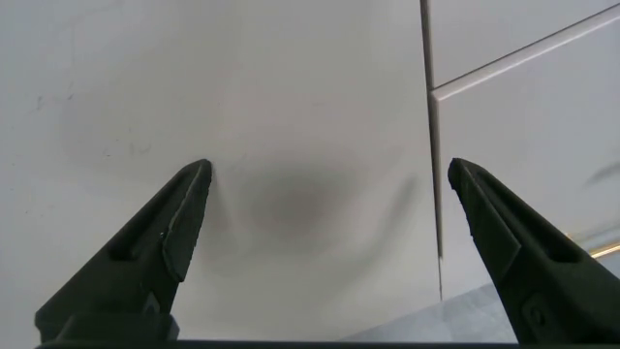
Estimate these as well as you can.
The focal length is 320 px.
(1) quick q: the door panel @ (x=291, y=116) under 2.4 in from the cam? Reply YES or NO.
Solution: NO
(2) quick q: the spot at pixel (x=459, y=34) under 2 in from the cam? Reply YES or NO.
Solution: NO
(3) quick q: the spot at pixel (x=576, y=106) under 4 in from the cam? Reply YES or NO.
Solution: NO
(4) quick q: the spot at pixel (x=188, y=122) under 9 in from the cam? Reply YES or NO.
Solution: YES
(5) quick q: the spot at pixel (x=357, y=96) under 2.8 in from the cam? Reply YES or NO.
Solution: NO
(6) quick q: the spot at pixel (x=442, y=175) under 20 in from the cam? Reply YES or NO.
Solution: YES
